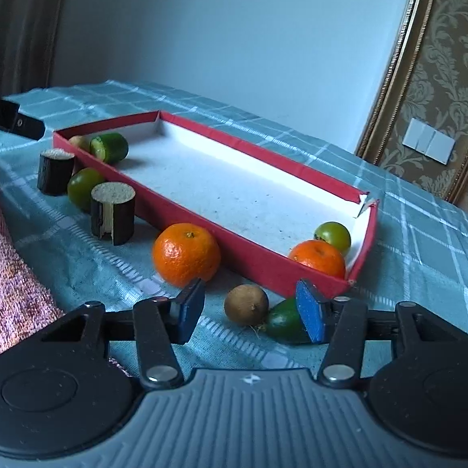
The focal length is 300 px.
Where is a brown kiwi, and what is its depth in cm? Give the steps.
Pixel: (246, 304)
Edges: (223, 305), (269, 305)
Size in the image = 269 - 223 = 46 px
Actual size ≈ 2.7 cm
Distance = focal length · actual size / size in the image = 300 · 2.7 / 46 = 17.6 cm
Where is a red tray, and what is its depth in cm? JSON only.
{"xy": [254, 262], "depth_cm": 20.4}
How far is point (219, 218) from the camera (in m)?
0.276
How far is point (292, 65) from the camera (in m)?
0.859
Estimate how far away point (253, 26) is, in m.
0.825
